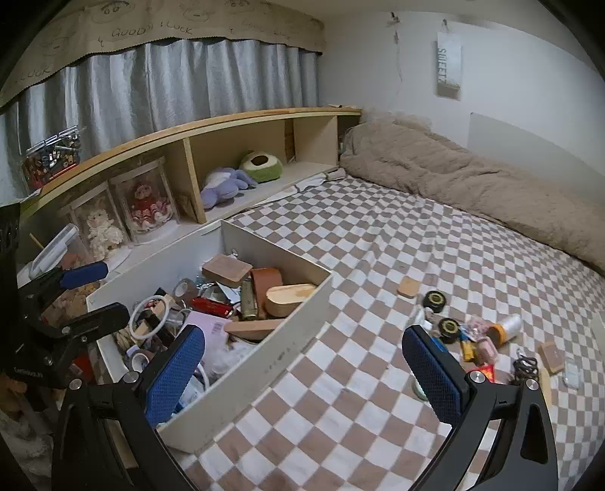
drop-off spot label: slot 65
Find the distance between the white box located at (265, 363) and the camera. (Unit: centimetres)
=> Around 25 centimetres
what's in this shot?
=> A gripper with blue pads over a bed with a checkered sheet, with a white bin full of odds and ends, a loose pile of small items, and a wooden shelf holding plush toys.
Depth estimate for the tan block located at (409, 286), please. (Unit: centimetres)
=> Around 46 centimetres
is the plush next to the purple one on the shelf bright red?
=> no, it's green and cream
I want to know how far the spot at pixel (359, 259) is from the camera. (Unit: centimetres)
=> Around 53 centimetres
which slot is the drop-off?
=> The drop-off is slot 65.
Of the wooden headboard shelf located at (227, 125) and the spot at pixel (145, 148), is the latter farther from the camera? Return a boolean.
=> False
